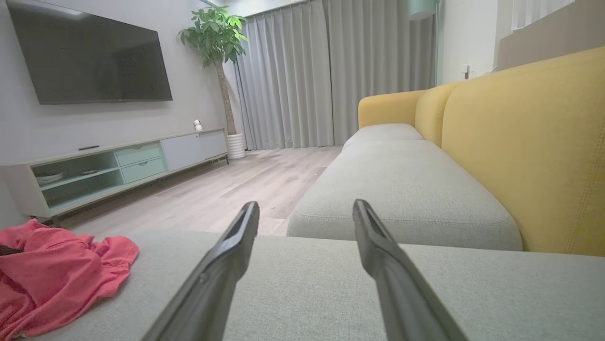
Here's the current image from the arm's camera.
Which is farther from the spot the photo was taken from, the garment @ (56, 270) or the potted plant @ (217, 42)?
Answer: The potted plant, it's more distant.
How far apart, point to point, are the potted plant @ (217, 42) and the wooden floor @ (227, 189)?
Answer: My estimate is 2.18 metres.
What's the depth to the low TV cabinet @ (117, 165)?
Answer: That's 1.87 metres.
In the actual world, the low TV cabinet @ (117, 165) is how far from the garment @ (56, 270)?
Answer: The distance is about 1.98 metres.
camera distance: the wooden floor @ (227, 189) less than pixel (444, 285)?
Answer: no
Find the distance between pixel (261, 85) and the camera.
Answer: About 3.86 metres from the camera.
